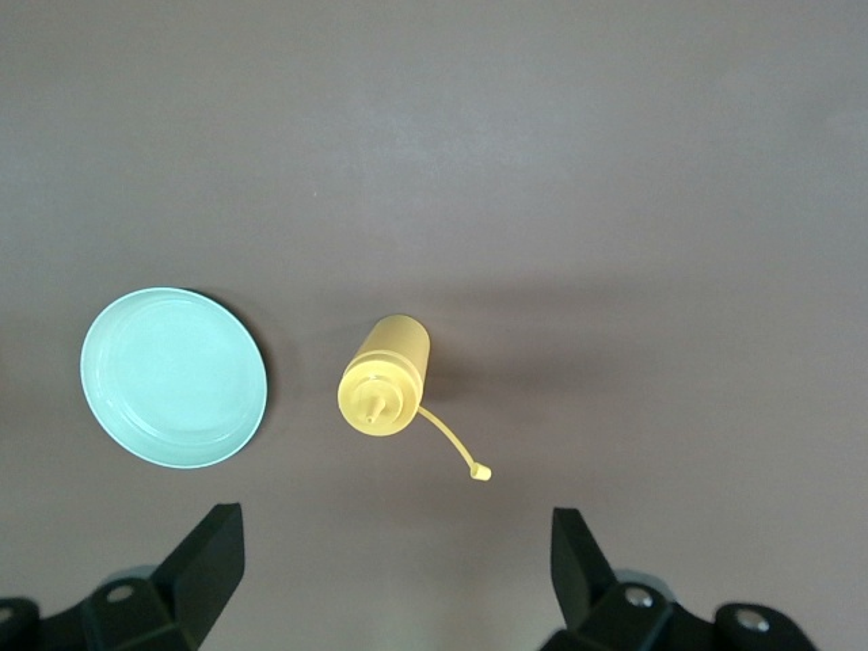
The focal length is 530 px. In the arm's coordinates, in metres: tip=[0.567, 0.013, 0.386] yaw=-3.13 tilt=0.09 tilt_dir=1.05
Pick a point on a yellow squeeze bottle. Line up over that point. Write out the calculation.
Yellow squeeze bottle: pixel (381, 387)
Going straight down, the gripper lands at: (440, 313)
Offset right in the picture ≈ -0.038 m
Offset up in the picture ≈ -0.027 m
Picture right, in the arm's axes = (cos(yaw), sin(yaw)) = (cos(-3.13), sin(-3.13)) = (-1.000, -0.012)
Picture up, in the arm's axes = (-sin(yaw), cos(yaw)) = (0.012, -1.000)
Move = offset right × picture right + offset up × picture up = -0.038 × (-1.000, -0.012) + (-0.027) × (0.012, -1.000) = (0.038, 0.027) m
Goal = tip + move = (0.567, 0.013) + (0.038, 0.027) = (0.605, 0.040) m
Length of the move = √(0.038² + 0.027²) = 0.047 m
Lined up before the move (within 0.02 m)? 0.047 ≥ 0.02, so no
